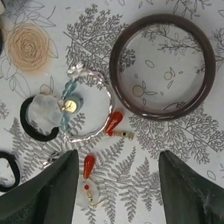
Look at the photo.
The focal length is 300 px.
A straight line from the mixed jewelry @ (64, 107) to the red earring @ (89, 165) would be 5 centimetres long.
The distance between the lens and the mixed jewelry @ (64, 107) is 25 centimetres.
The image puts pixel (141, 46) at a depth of 23 centimetres.
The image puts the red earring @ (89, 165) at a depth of 25 centimetres.
